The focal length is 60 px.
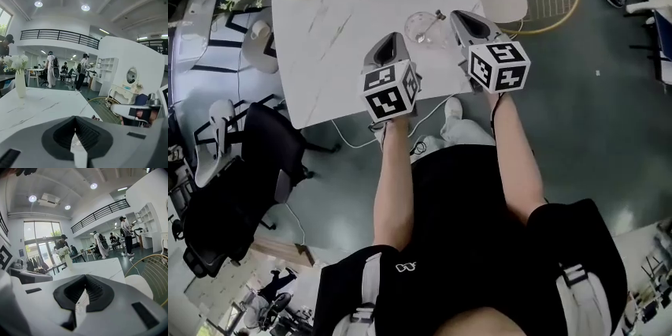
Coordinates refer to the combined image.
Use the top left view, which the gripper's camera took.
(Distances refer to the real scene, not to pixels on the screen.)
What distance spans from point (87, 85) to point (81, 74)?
4.800ft

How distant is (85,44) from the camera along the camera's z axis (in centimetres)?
395.4

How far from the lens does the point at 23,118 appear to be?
0.160 metres

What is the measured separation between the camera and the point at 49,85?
2.270 m

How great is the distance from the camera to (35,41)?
2.715 m

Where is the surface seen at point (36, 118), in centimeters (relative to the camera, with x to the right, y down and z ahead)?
(-22.3, 16.5, 19.8)

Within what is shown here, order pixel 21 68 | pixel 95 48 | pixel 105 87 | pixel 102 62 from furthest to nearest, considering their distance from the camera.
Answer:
pixel 95 48 > pixel 102 62 > pixel 105 87 > pixel 21 68

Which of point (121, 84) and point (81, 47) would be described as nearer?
point (121, 84)

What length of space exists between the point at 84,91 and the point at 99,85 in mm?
922

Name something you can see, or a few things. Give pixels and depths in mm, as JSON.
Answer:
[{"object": "vase", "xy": [19, 84], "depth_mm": 244}]

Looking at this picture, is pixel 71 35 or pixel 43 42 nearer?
pixel 43 42

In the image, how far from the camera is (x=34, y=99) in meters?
0.315

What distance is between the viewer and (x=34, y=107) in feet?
0.826

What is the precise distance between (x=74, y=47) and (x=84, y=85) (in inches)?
103.10

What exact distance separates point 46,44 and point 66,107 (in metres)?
4.509

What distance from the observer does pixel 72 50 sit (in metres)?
4.064

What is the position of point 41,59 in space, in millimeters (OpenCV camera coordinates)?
(-4788, -2925, 5444)

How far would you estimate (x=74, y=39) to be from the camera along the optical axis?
11.811ft
